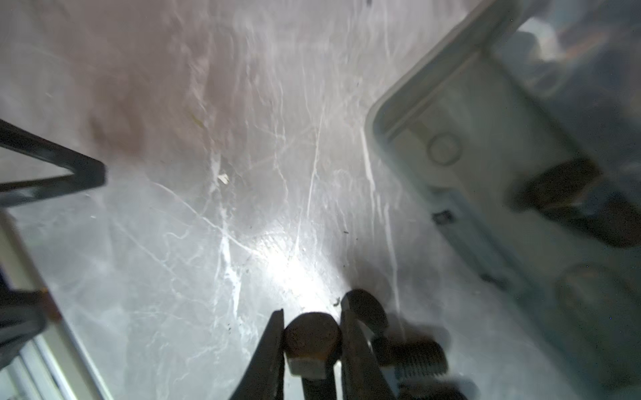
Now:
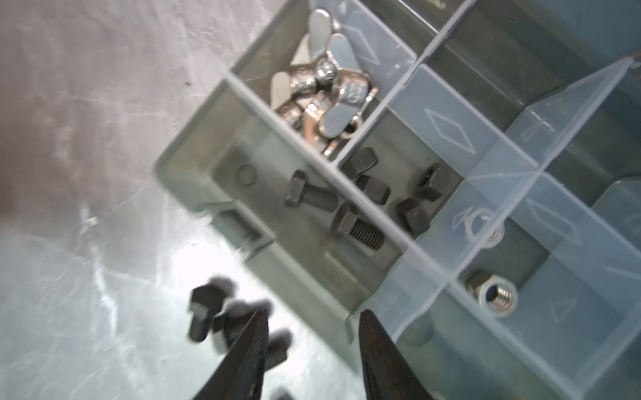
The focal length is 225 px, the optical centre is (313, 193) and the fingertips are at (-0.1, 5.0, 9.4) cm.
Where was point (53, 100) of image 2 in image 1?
[192, 23]
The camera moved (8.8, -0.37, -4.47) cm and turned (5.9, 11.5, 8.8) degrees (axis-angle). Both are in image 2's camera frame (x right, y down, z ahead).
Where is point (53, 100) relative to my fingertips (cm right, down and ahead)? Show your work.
In image 1: (192, 23)
Lens distortion: small
Corrected for the turn = (192, 23) rotated by (-5.9, -11.5, -8.8) degrees = (111, 60)
Parallax in x = 111 - 53 = 58 px
Pixels from centre = 111 - 313 = -202 px
Depth = (focal length · move right - pixels from centre · move ahead) / parallax = (225 · 8.8 - (-202) · (-4.47)) / 58 = (1980 - 902.94) / 58 = 1077.06 / 58 = 18.6 cm
Right of the camera ≈ -21.6 cm
Down from the camera ≈ -7.3 cm
From the fingertips = (right, down, depth) - fingertips = (-21.6, -7.3, 18.6) - (-0.1, 5.0, 9.4) = (-21.5, -12.3, 9.2) cm
Would the fingertips close on that exact spot? no
